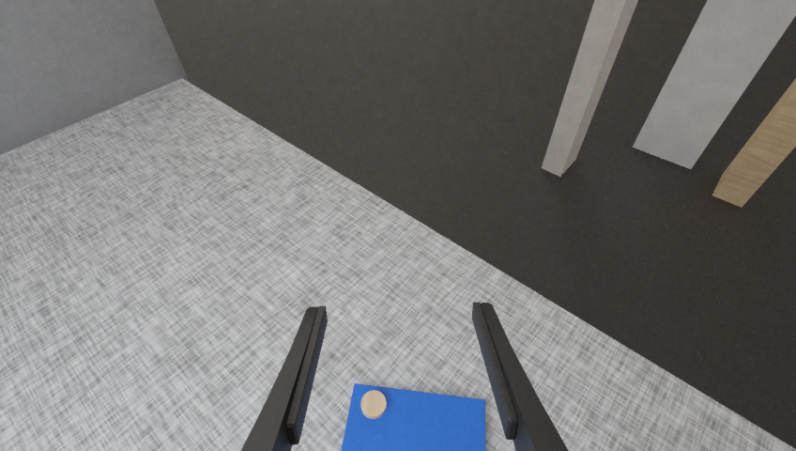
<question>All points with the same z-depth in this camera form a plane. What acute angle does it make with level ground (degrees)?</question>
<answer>42</answer>
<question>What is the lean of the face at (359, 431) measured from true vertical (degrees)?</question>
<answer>90</answer>
